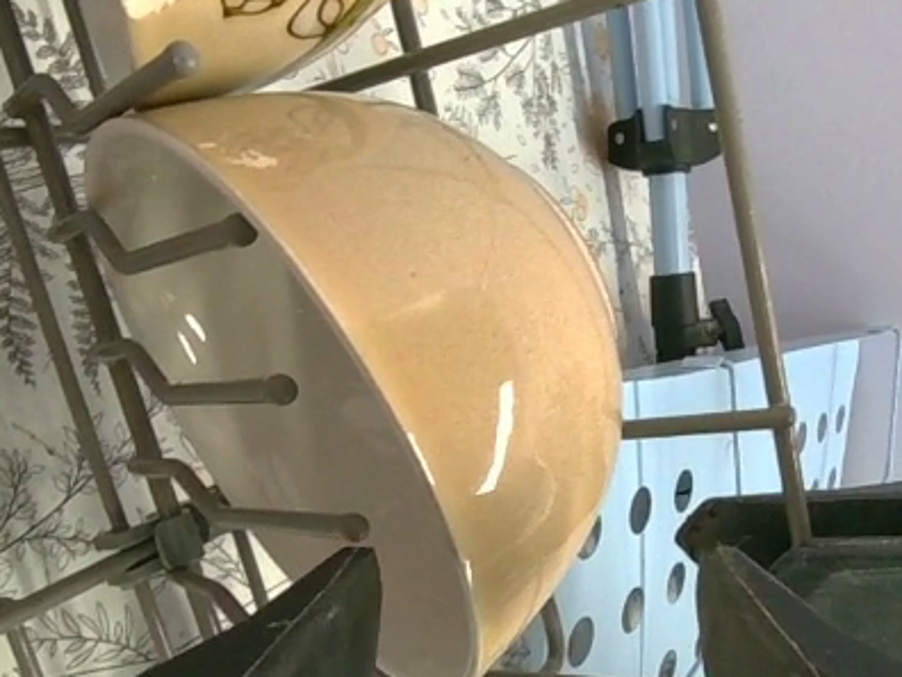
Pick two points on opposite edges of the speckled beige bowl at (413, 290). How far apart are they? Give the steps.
True size ≈ 9.5 cm
Opposite edges: (170, 108), (575, 553)
Size in pixels = √((575 − 170)² + (553 − 108)²) = 602 px
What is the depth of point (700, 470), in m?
0.45
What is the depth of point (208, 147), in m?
0.14
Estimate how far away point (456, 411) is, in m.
0.14
